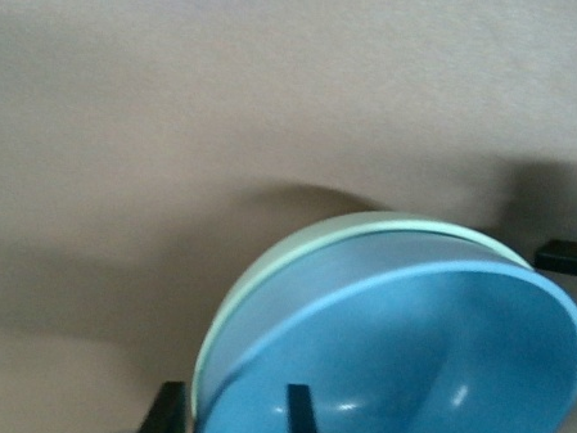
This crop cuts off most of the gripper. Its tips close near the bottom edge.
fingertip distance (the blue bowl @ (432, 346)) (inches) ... 3.8
